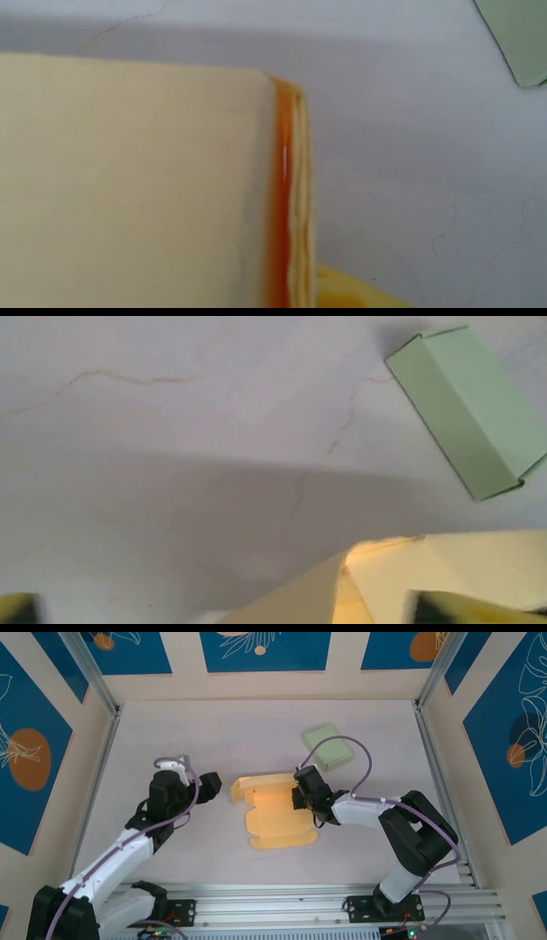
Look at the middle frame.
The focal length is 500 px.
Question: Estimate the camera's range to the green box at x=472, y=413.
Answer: ~0.415 metres

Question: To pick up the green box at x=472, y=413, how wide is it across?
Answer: ~0.151 metres

